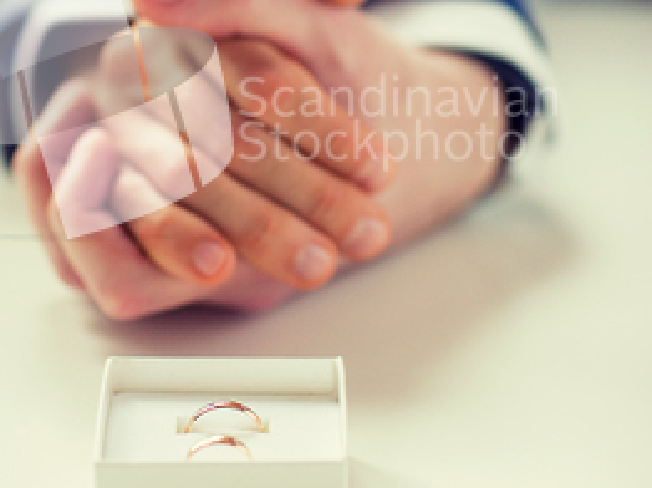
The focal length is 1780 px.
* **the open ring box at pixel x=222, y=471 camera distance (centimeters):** 42.3
